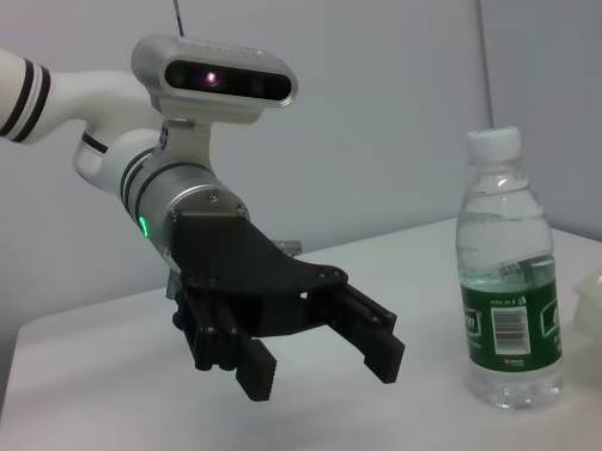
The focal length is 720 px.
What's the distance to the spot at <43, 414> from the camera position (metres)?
It's roughly 0.569 metres from the lens.

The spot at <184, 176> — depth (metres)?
Roughly 0.453 metres.

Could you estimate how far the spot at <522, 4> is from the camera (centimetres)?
Somewhere near 82.6 centimetres.

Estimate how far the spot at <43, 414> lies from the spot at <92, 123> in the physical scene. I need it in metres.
About 0.229 metres.

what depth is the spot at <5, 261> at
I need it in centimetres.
Depth: 79.8 centimetres.

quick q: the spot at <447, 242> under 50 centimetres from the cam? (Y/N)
N

